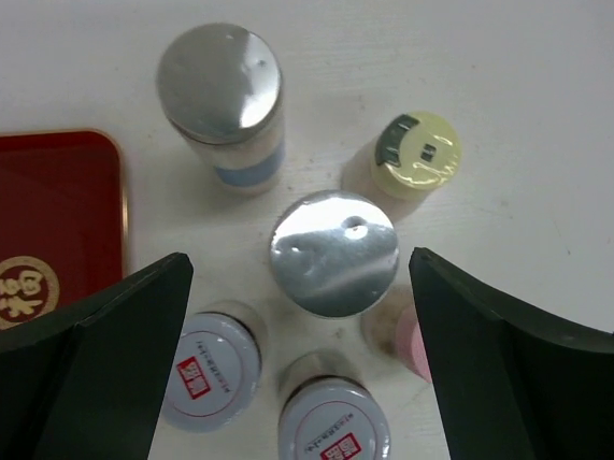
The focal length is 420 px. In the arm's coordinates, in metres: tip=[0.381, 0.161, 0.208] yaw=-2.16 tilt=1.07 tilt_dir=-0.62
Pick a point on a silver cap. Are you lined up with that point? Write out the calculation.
Silver cap: at (334, 242)
Spot straight below the gripper: (299, 266)
Error right in the image: about 0.015 m
Error up in the image: about 0.010 m
Image right, in the arm's axes = (cos(yaw), sin(yaw)) = (cos(-2.16), sin(-2.16)) = (-0.556, -0.831)
Image up, in the arm's axes = (-sin(yaw), cos(yaw)) = (0.831, -0.556)
Move = error right * image right + error up * image up = 0.015 * (-0.556, -0.831) + 0.010 * (0.831, -0.556) = (0.000, -0.018) m
New position = tip + move = (0.381, 0.161) + (0.000, -0.018) = (0.381, 0.143) m
Length of the move = sqrt(0.000^2 + (-0.018)^2) = 0.018 m
Lined up (within 0.02 m)? 0.018 < 0.02, so yes
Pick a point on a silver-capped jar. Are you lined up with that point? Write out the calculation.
Silver-capped jar: at (219, 78)
Spot straight below the gripper: (299, 266)
Error right in the image: about -0.036 m
Error up in the image: about 0.085 m
Image right, in the arm's axes = (cos(yaw), sin(yaw)) = (cos(-2.16), sin(-2.16)) = (-0.556, -0.831)
Image up, in the arm's axes = (-sin(yaw), cos(yaw)) = (0.831, -0.556)
Move = error right * image right + error up * image up = -0.036 * (-0.556, -0.831) + 0.085 * (0.831, -0.556) = (0.091, -0.017) m
New position = tip + move = (0.381, 0.161) + (0.091, -0.017) = (0.472, 0.144) m
Length of the move = sqrt(0.091^2 + (-0.017)^2) = 0.093 m
Lined up (within 0.02 m)? 0.093 >= 0.02, so no
